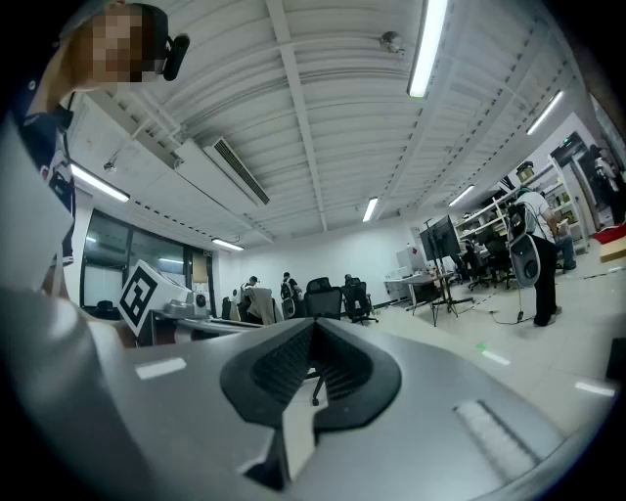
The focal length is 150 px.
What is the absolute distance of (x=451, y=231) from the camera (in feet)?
6.525

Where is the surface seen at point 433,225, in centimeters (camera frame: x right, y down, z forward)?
(234.2, -42.3, 245.9)

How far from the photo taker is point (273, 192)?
267.4 cm

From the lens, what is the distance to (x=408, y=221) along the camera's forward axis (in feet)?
13.983

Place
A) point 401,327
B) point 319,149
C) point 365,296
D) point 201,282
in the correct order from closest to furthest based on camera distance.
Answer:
point 319,149 < point 401,327 < point 365,296 < point 201,282

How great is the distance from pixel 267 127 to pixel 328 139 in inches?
31.99

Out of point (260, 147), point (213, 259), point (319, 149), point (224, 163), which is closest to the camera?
point (224, 163)

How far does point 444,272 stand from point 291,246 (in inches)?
157.67

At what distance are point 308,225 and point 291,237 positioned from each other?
2.384ft

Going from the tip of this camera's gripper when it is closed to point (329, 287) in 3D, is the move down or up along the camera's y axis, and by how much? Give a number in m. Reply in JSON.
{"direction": "down", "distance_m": 0.391}

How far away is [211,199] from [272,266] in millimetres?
2948

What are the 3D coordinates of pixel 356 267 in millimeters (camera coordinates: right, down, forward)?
(1219, 619, 4288)

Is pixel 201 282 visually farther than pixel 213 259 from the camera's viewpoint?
No

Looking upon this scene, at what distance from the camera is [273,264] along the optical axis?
180.99 inches

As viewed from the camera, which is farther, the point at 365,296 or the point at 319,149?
the point at 365,296

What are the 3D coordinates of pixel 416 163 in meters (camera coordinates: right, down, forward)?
(2.028, -1.675, 2.412)

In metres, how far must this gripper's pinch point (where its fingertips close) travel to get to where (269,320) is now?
1.719

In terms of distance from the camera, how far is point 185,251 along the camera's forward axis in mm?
3216

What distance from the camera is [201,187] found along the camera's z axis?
65.08 inches

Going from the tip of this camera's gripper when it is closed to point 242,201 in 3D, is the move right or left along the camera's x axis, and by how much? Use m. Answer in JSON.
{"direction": "left", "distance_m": 1.180}

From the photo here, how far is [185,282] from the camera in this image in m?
3.046

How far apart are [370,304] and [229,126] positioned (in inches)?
147.95

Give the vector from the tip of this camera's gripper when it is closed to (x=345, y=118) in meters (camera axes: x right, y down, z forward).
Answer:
(0.380, -1.637, 1.365)

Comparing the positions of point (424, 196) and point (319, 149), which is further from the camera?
point (424, 196)

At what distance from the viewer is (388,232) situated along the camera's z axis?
439.4cm

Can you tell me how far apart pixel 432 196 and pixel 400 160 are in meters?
2.539

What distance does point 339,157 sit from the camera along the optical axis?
2103 mm
